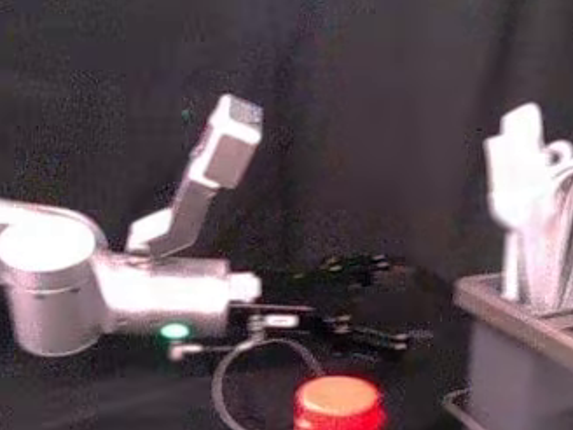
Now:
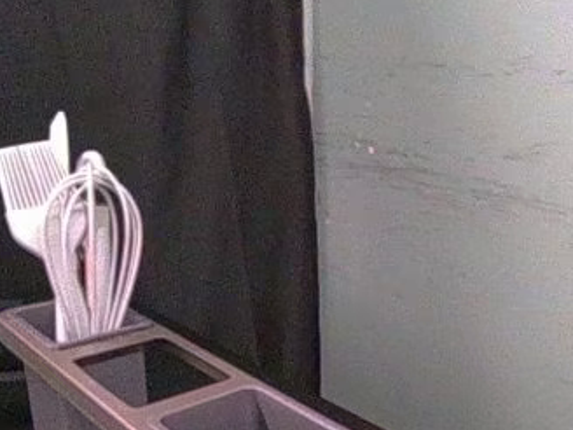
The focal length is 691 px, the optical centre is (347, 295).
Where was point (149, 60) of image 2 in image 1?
[475, 53]
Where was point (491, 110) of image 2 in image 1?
out of view
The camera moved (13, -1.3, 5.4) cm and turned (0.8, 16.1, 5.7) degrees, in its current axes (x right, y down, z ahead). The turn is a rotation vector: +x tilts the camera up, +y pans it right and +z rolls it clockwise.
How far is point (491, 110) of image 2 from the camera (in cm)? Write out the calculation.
Match in image 1: out of view, so can't triangulate
Estimated depth ≈ 75.8 cm
